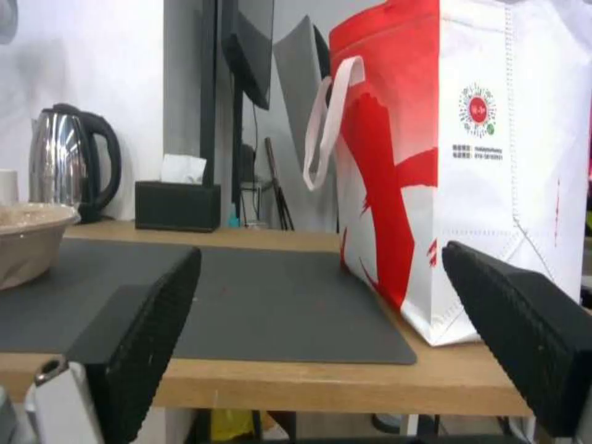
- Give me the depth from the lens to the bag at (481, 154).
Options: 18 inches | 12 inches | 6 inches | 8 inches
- 12 inches
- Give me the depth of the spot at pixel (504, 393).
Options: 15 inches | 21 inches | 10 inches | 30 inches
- 10 inches
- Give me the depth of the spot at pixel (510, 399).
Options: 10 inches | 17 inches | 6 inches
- 10 inches
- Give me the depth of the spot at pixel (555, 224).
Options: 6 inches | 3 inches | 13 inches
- 13 inches
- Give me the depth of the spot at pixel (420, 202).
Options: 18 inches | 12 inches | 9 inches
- 12 inches
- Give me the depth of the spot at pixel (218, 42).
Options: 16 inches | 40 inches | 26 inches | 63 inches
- 40 inches
